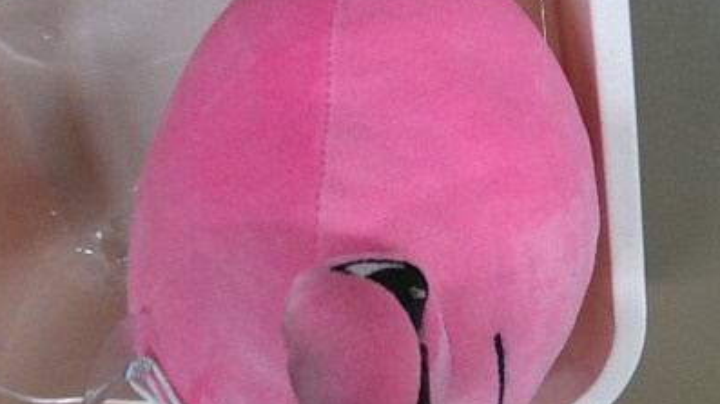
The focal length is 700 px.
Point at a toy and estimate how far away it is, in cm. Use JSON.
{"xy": [369, 185], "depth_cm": 17.1}
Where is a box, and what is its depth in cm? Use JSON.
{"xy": [13, 40], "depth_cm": 36.2}
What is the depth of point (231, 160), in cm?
18.7
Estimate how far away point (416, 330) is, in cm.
13.8
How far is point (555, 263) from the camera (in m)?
0.20
